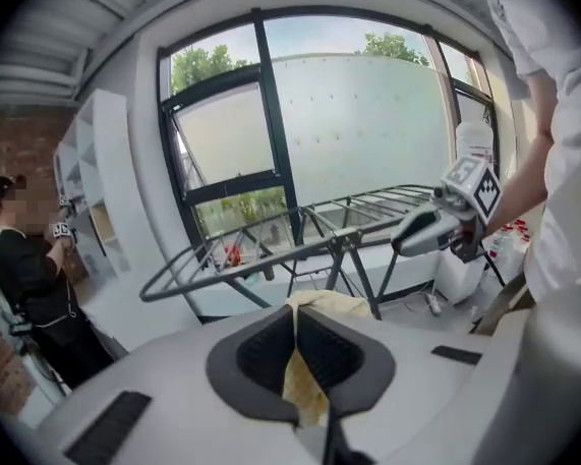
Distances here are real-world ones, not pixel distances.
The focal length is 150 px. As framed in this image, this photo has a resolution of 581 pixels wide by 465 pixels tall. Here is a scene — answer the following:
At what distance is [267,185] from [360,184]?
0.741 meters

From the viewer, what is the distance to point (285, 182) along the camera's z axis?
3.499 ft

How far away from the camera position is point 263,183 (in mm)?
1101

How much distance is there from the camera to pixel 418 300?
1.022 m

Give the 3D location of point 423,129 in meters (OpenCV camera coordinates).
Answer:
(1.165, -0.910, 0.934)

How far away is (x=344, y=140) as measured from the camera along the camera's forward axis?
40.69 inches

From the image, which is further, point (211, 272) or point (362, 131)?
point (211, 272)

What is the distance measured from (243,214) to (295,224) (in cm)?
49.9

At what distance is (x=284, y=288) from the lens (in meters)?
1.041

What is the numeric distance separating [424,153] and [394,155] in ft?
1.138

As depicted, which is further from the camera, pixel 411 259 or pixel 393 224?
pixel 411 259

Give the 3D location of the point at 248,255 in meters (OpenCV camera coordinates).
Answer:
(-0.386, 0.217, 1.391)

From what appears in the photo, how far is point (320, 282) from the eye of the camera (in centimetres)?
103.3

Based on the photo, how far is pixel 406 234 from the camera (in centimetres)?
21.6

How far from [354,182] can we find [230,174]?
1083 millimetres

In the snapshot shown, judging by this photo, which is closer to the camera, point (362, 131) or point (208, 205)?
point (362, 131)

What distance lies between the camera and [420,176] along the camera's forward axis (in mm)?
1084

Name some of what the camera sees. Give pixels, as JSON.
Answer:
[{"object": "cloth", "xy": [302, 379]}, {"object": "rack", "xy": [302, 226]}]
